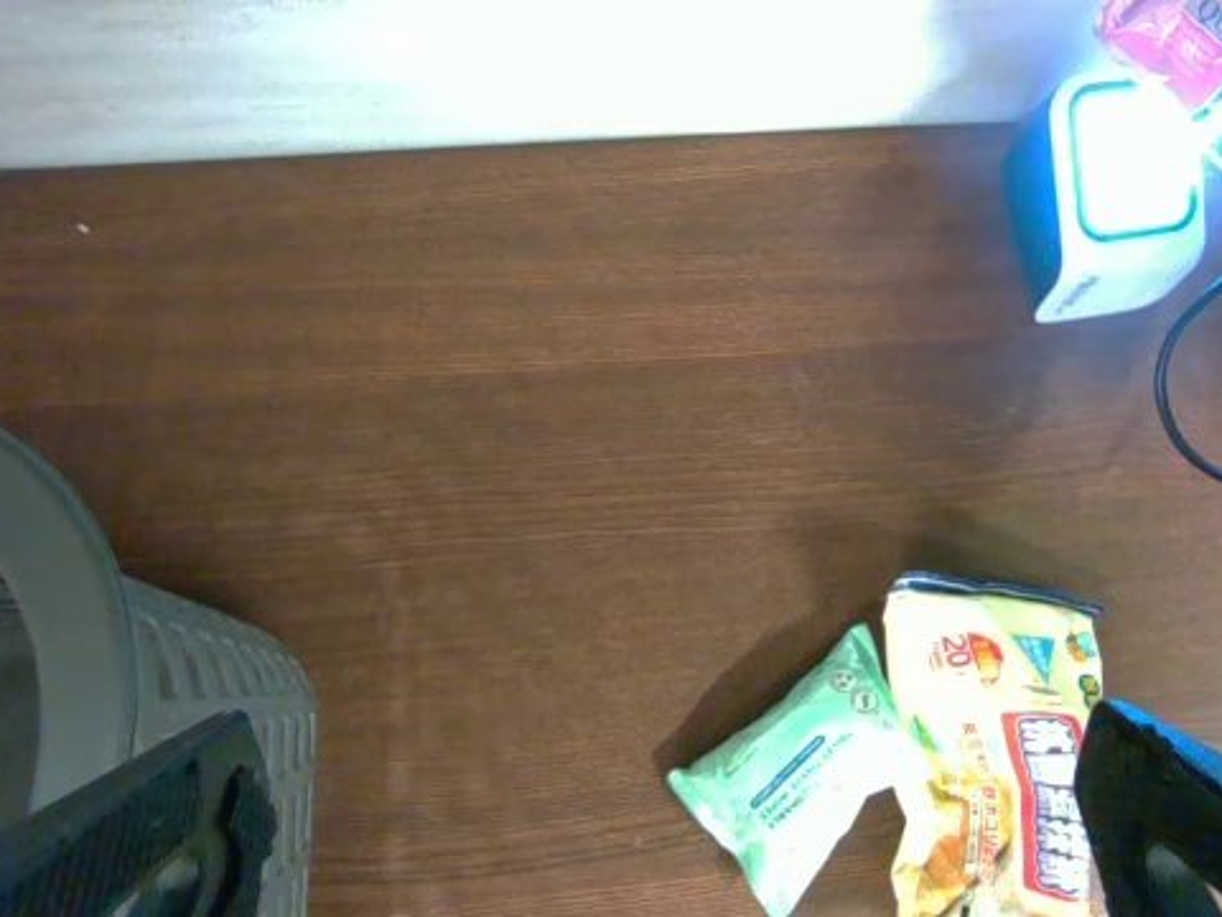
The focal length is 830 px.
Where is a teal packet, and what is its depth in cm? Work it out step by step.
Pixel: (772, 790)
Endpoints: (726, 845), (894, 712)
Size in pixels = √((894 - 726)² + (845 - 712)²) = 214 px
True size ≈ 10.8 cm
Depth = focal length × true size / size in pixels = 830 × 10.8 / 214 = 41.9 cm
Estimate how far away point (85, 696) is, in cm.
18.2
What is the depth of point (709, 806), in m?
0.42
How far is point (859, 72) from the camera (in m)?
0.48
